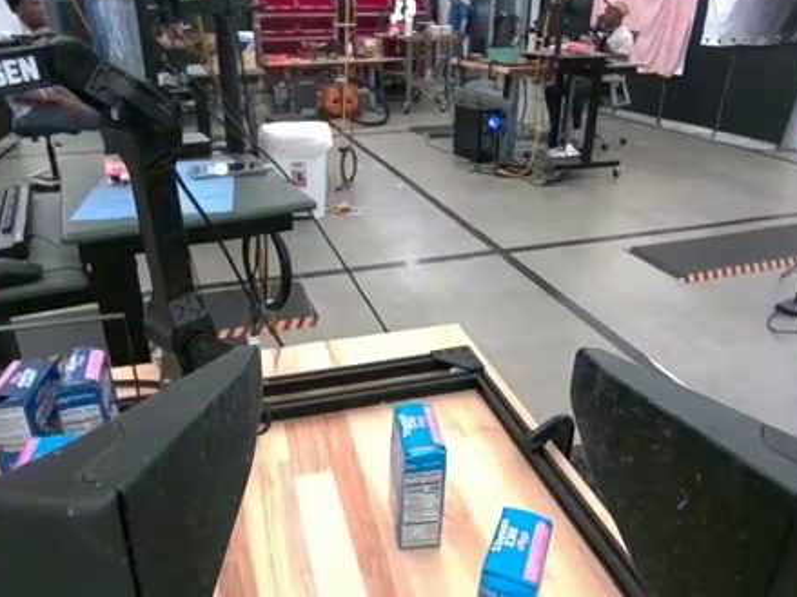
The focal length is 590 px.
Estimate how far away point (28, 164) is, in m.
4.620
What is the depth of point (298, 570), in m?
0.553
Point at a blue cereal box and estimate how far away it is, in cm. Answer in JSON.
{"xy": [416, 441], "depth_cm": 53.7}
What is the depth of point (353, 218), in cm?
394.8
